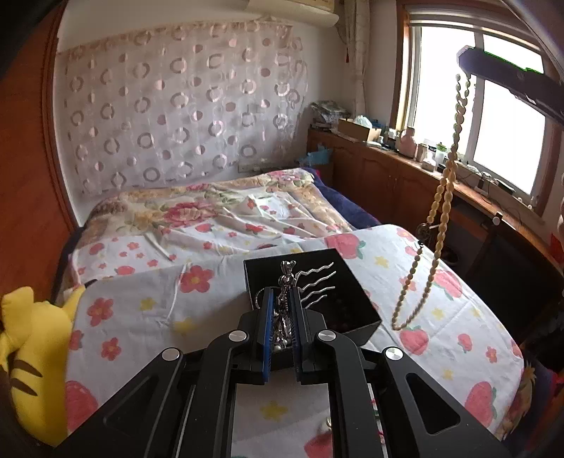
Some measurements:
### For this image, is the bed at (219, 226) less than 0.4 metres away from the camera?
No.

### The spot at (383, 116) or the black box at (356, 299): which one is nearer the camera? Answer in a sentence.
In the depth comparison of the spot at (383, 116) and the black box at (356, 299), the closer one is the black box at (356, 299).

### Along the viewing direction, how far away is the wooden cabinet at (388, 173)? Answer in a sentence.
The distance from the camera to the wooden cabinet at (388, 173) is 1.4 metres.

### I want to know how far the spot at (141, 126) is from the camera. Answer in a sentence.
The spot at (141, 126) is at a depth of 1.3 metres.

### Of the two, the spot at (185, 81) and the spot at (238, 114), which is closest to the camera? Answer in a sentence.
When the spot at (185, 81) and the spot at (238, 114) are compared by distance to the camera, the closer is the spot at (185, 81).

